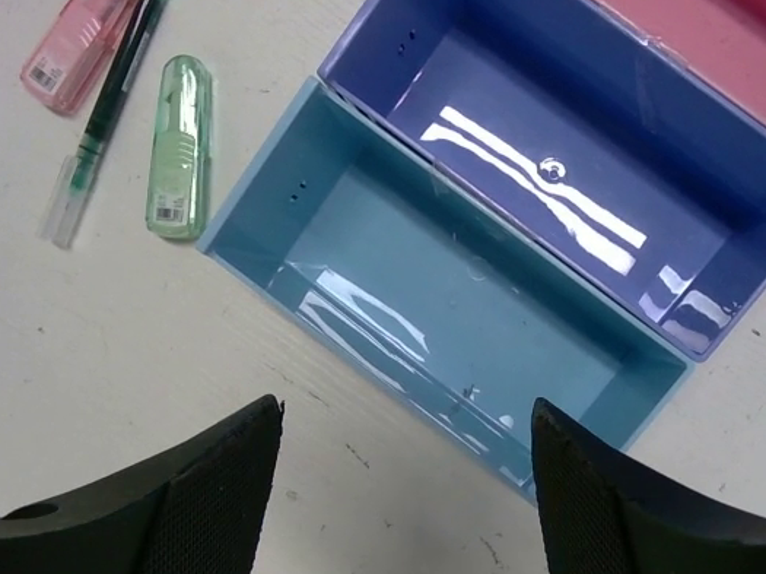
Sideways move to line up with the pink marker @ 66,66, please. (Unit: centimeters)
16.8 cm left
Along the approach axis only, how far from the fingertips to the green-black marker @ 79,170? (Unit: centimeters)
16.0 cm
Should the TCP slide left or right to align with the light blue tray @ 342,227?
Left
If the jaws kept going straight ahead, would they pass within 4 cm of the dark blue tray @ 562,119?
No
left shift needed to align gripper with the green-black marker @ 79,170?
Yes
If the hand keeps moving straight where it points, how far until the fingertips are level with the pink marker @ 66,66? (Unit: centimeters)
19.1 cm
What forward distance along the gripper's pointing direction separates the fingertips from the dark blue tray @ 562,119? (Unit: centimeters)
16.1 cm
